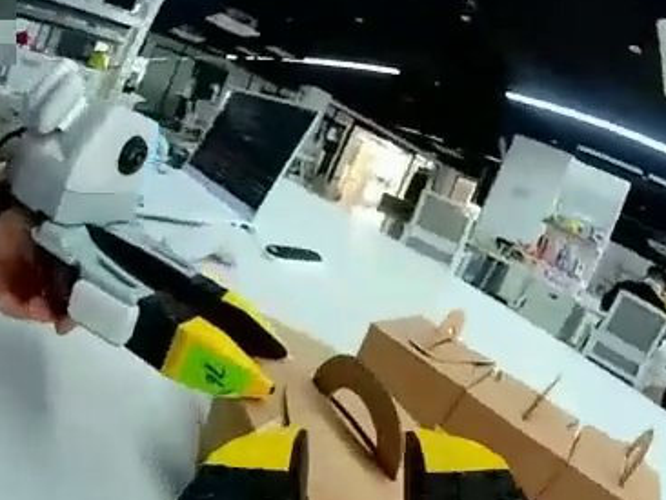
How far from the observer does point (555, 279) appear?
306.7cm

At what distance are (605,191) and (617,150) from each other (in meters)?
0.93

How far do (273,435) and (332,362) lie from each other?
8.4cm

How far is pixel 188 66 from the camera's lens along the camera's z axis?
16.210 ft

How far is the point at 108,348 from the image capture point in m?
0.26

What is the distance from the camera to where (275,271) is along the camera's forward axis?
1.855 ft

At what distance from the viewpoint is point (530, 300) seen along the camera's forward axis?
2.83 m

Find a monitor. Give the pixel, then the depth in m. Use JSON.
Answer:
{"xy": [248, 150], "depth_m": 0.761}

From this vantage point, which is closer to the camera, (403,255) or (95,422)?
(95,422)

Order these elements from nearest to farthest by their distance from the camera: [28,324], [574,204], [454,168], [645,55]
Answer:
[28,324] → [645,55] → [574,204] → [454,168]

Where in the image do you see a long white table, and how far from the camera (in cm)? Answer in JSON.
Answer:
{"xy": [57, 450], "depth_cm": 15.1}

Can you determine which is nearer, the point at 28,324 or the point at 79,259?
the point at 79,259

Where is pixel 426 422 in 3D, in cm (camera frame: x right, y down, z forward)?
(7.1, 13.4, 27.0)

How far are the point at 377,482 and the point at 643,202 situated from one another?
596.7 cm

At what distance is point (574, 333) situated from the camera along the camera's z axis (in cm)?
281.5

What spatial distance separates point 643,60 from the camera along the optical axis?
1.85 meters

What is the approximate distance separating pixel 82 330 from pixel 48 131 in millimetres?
175

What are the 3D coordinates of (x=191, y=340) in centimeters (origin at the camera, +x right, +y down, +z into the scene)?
(-6.0, 3.8, 15.1)

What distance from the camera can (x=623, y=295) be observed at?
1929 millimetres
